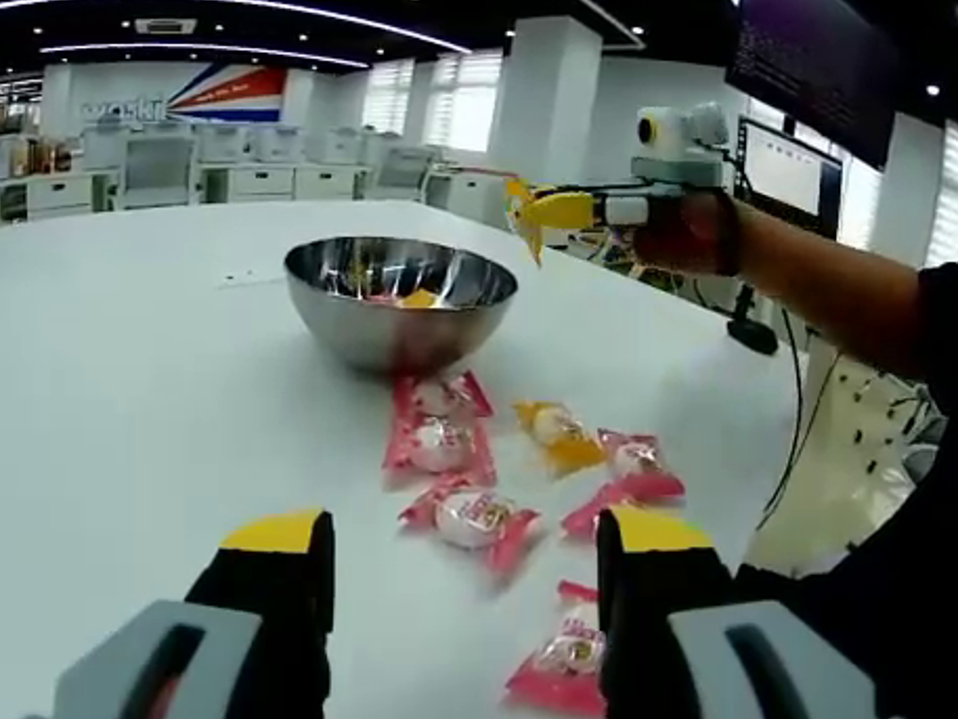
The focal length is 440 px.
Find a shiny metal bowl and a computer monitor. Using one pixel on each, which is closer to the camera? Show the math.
Shiny metal bowl: pixel (353, 284), depth ≈ 41.9 cm
Computer monitor: pixel (795, 181), depth ≈ 79.9 cm
Compare the depths: 41.9 < 79.9
Closer: shiny metal bowl
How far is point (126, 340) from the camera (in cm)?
32.9
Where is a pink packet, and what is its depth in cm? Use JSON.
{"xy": [474, 516], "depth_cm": 21.0}
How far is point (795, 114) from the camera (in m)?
0.695
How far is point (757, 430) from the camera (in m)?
0.361
